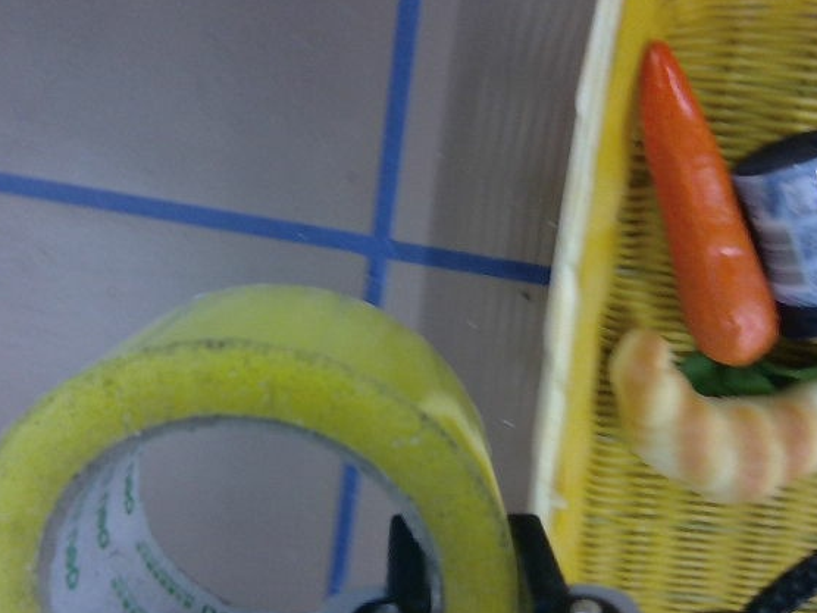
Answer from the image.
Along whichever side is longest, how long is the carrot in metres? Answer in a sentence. I'd put the carrot at 0.139 m.
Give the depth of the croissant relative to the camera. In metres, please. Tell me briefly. Somewhere near 0.319 m.
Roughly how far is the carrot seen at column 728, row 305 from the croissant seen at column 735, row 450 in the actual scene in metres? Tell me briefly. Looks like 0.071 m.
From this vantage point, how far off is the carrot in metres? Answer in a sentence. The carrot sits about 0.301 m away.
